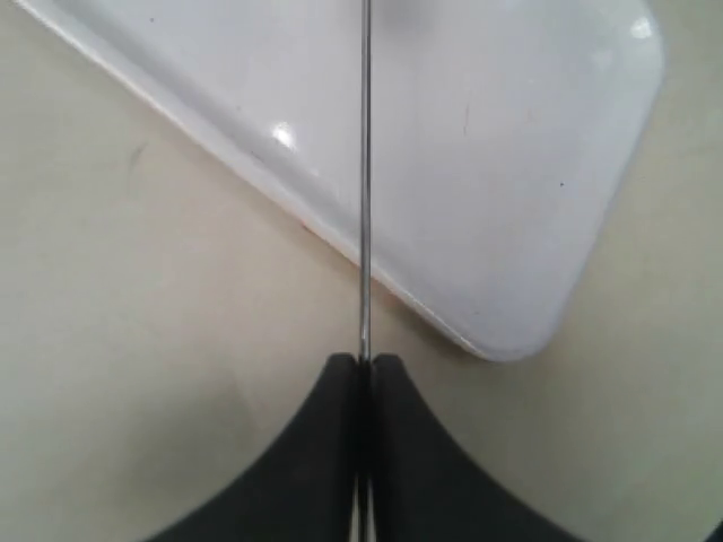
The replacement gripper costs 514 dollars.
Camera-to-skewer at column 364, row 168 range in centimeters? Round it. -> 19
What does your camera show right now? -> Dark gripper fingers hold a thin metal rod upright in the view, with a shiny white tray with rounded corners behind it on a pale surface.
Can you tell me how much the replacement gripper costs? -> 514 dollars
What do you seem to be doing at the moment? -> Holding a thin metal rod
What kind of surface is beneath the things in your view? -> A plain beige surface
